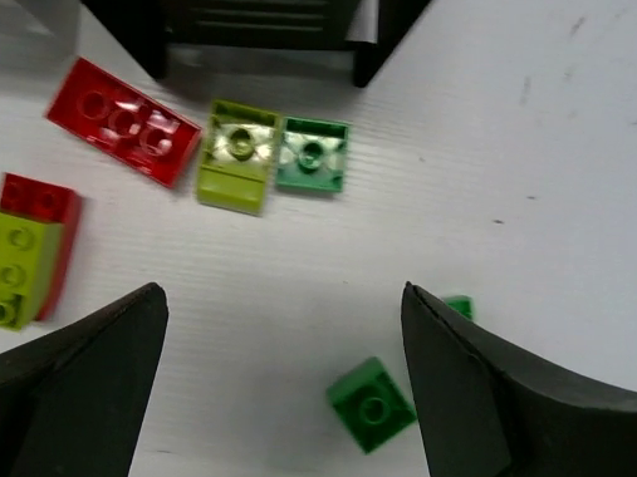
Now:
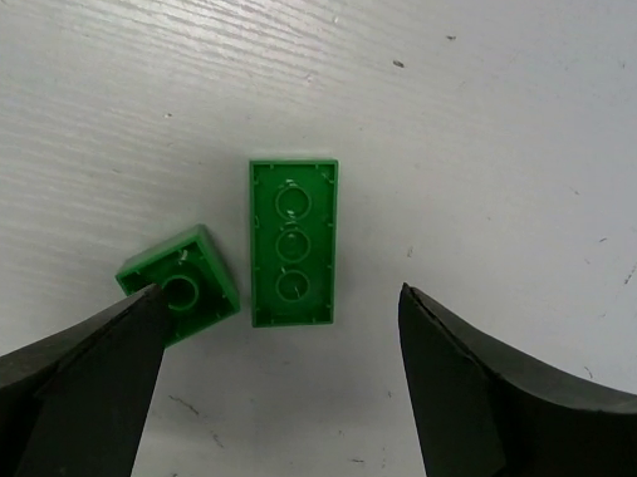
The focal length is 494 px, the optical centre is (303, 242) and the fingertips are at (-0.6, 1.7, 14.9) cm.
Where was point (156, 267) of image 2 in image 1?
[357, 394]
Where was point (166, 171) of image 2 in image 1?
[347, 321]
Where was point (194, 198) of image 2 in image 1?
[369, 340]
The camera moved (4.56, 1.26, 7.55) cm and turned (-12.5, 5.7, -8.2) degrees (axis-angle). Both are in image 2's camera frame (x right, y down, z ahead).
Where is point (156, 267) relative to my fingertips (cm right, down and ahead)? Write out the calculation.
In image 1: (357, 394)
Lens distortion: small
Corrected for the turn = (357, 394) rotated by (12.5, -5.7, 8.2) degrees = (293, 284)
Parallax in x = 293 - 156 = 137 px
Pixels from centre = 293 - 303 = -10 px
Depth = (focal length × move right - pixels from centre × move ahead) / parallax = (494 × 4.56 - (-10) × 7.55) / 137 = (2252.64 - (-75.5)) / 137 = 2328.14 / 137 = 17.0 cm
Right of the camera = (x - centre x) × depth / focal length = (156 - 303) × 17.0 / 494 = -5.1 cm
Down from the camera = (y - centre y) × depth / focal length = (267 - 242) × 17.0 / 494 = 0.9 cm
From the fingertips = (right, down, depth) - fingertips = (-5.1, 0.9, 17.0) - (-0.6, 1.7, 14.9) = (-4.5, -0.8, 2.1) cm
Between the fingers? no
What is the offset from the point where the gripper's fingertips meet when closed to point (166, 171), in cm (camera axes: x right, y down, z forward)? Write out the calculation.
In image 1: (347, 321)
Lens distortion: small
Corrected for the turn = (347, 321) rotated by (12.5, -5.7, 8.2) degrees = (294, 215)
Parallax in x = 294 - 166 = 128 px
Pixels from centre = 294 - 303 = -9 px
Depth = (focal length × move right - pixels from centre × move ahead) / parallax = (494 × 4.56 - (-9) × 7.55) / 128 = (2252.64 - (-67.95)) / 128 = 2320.59 / 128 = 18.1 cm
Right of the camera = (x - centre x) × depth / focal length = (166 - 303) × 18.1 / 494 = -5.0 cm
Down from the camera = (y - centre y) × depth / focal length = (171 - 242) × 18.1 / 494 = -2.6 cm
From the fingertips = (right, down, depth) - fingertips = (-5.0, -2.6, 18.1) - (-0.6, 1.7, 14.9) = (-4.4, -4.3, 3.2) cm
Between the fingers? no
